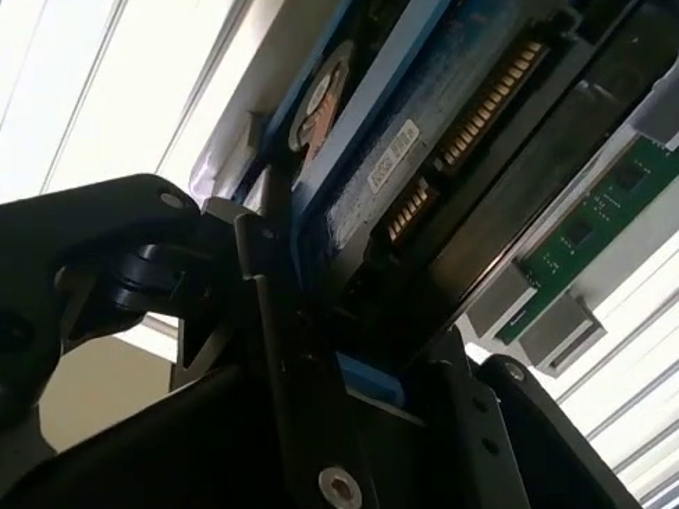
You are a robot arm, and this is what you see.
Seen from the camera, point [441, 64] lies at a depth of 10 cm.
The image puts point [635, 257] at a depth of 27 cm.
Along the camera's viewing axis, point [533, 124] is 9 cm out.
